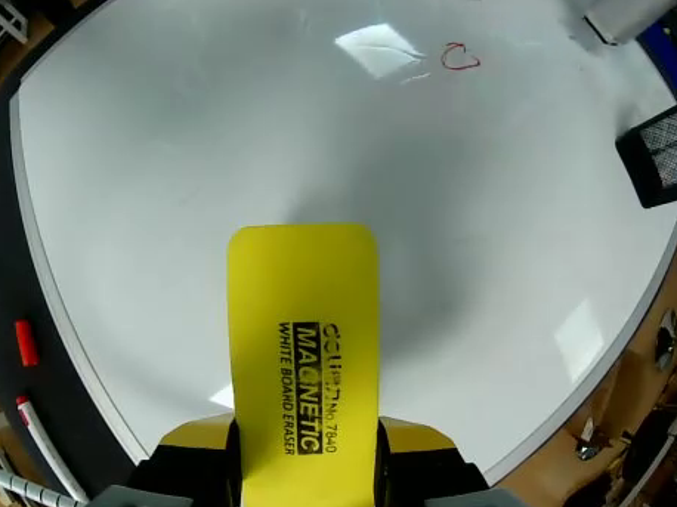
Quick check: how far is point [164, 226] from point [416, 164]? (Unit: cm)
Answer:
15.5 cm
Which is nearer to us in this shot, point [164, 226] or point [287, 263]?
Answer:
Point [287, 263]
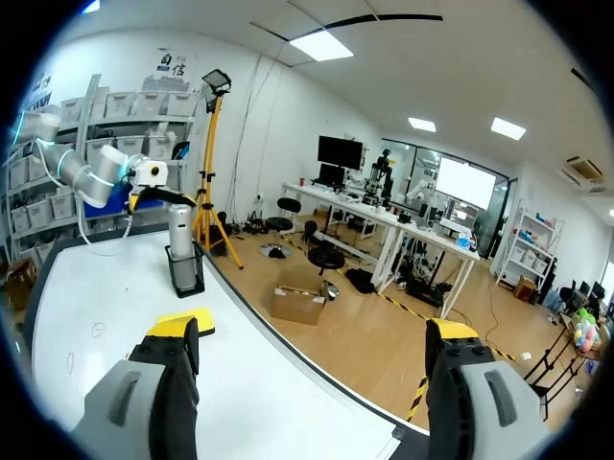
Quick check: how far is point [469, 168] from point [430, 172]? (Unit: cm)
Answer:
387.9 cm
Which is nearer to us in this shot, point [453, 283] or point [469, 168]?
Answer:
Point [469, 168]
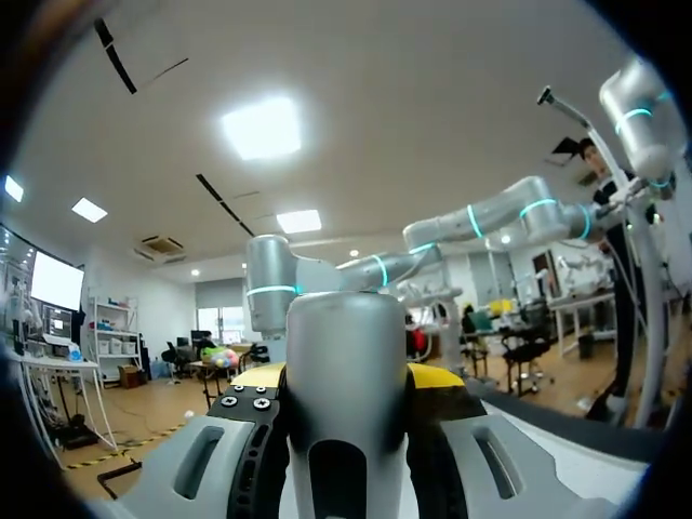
Quick check: how far is point [398, 109] from point [346, 226]? (Unit: cm)
Answer:
228.7 cm
Which is nearer to us in this shot, point [200, 228] or point [258, 324]?
Answer:
Point [258, 324]
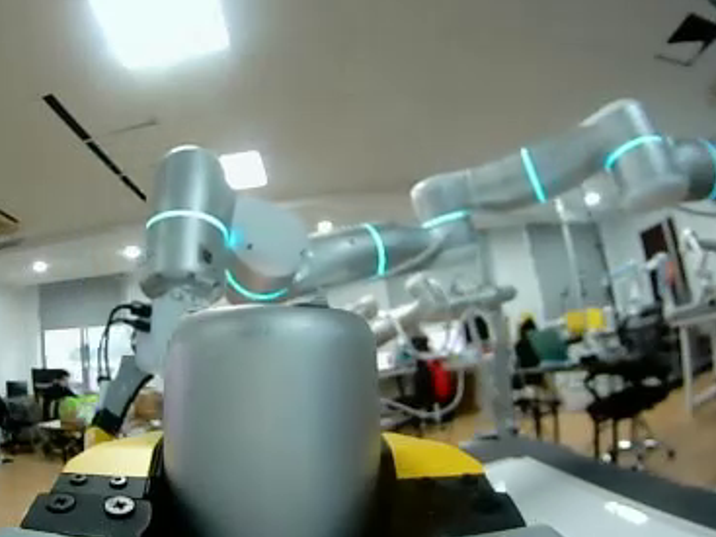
Quick check: how far is point [597, 286] from point [361, 536]? (Unit: cm)
Answer:
545.3 cm
Which is nearer to us in this shot, point [597, 286] or point [449, 151]?
Answer:
Point [449, 151]
